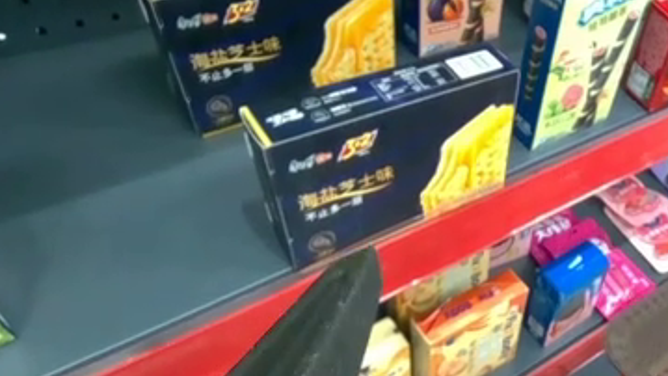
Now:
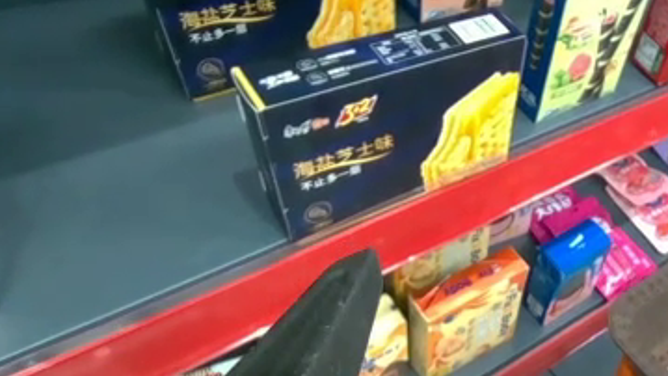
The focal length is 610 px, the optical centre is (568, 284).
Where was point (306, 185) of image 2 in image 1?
[310, 216]
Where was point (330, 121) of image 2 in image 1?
[332, 156]
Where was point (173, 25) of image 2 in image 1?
[184, 66]
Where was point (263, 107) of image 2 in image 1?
[269, 143]
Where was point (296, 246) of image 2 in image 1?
[301, 274]
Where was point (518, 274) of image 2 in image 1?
[517, 296]
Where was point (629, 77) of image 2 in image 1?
[622, 104]
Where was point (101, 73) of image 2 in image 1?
[115, 112]
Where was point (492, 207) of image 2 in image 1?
[490, 232]
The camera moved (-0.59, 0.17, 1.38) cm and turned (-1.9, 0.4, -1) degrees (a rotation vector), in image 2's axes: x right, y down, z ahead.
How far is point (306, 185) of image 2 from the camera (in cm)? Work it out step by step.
In image 1: (310, 216)
Lens distortion: small
Corrected for the turn = (310, 216) rotated by (1.9, -0.4, 1) degrees = (305, 191)
Shift in y = 191 - 185 = 6 px, too small to triangulate
Depth by eye ~ 35.2 cm
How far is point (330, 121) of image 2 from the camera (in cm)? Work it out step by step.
In image 1: (332, 156)
Lens distortion: small
Corrected for the turn = (332, 156) rotated by (1.9, -0.4, 1) degrees = (328, 130)
Shift in y = 130 - 121 = 9 px, too small to triangulate
Depth by eye ~ 33.2 cm
